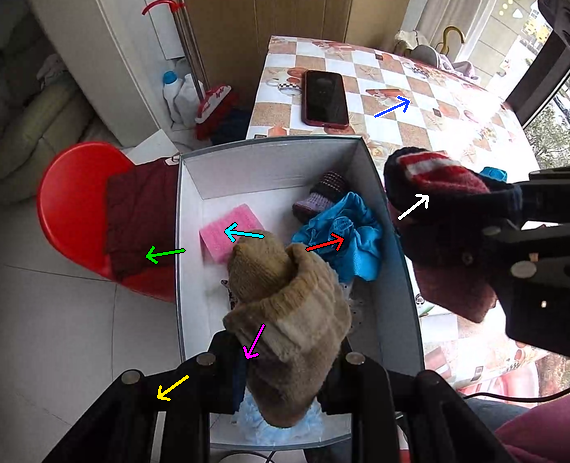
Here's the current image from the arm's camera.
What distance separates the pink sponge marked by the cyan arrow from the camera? 29.0cm
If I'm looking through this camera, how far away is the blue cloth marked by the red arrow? 23.6cm
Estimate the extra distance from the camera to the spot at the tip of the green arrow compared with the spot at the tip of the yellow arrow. 48.6cm
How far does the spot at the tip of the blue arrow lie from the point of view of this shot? 42.8cm
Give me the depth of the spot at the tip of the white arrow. 8.5cm
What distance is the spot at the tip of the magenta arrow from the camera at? 8.5cm
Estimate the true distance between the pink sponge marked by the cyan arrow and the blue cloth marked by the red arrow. 13.6cm
